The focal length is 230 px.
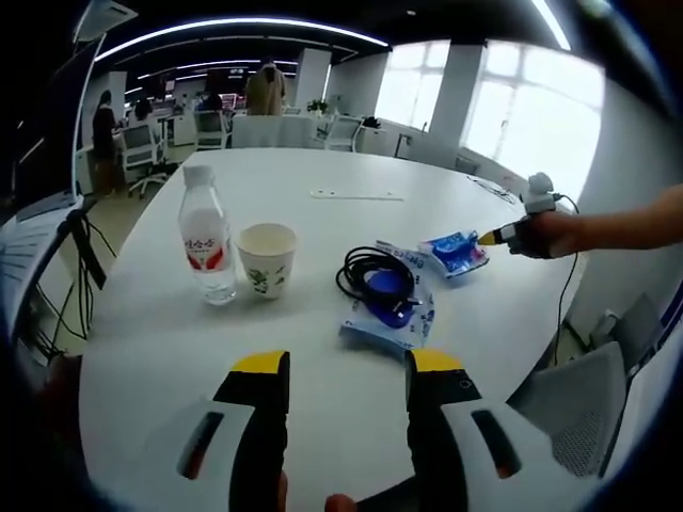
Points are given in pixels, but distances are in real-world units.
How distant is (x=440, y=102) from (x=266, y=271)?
3.554 metres

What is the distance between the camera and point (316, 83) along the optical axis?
14.955 feet

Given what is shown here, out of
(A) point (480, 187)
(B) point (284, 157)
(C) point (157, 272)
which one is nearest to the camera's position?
(C) point (157, 272)

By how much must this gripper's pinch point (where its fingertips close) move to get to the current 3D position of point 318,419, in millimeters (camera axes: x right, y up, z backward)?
(-25, -107, -46)

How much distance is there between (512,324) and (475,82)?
3184 millimetres

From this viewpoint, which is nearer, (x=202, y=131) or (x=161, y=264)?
(x=161, y=264)

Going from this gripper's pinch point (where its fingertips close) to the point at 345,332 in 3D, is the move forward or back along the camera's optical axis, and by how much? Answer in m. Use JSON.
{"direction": "forward", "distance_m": 0.115}

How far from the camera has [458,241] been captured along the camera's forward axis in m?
0.402

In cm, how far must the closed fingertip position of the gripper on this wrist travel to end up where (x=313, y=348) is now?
12.9

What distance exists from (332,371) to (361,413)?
2.19 inches

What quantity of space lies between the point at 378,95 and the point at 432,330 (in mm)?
5019

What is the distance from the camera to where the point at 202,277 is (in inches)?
8.53

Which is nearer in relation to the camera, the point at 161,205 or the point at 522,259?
the point at 161,205

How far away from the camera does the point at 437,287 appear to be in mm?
363

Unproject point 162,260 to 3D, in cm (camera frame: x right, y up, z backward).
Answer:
(-30.4, -1.1, -27.8)

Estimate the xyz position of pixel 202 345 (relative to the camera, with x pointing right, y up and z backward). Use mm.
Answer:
(-164, -102, -200)

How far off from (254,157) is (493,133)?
2727mm

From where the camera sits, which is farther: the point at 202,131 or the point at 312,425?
the point at 202,131

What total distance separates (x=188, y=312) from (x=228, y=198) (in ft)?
1.097

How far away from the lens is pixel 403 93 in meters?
3.269

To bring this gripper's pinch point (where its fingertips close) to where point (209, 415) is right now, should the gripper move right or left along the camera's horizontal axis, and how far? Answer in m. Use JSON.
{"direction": "left", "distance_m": 0.045}

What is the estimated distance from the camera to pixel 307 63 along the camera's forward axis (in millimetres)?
4118

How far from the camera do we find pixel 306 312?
0.275m

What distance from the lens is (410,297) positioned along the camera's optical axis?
30.4 cm

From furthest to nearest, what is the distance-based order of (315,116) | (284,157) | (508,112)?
(315,116) → (508,112) → (284,157)

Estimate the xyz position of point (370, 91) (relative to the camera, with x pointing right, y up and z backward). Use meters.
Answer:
(0.508, 3.636, -4.057)

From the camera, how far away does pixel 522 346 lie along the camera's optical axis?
0.900 ft
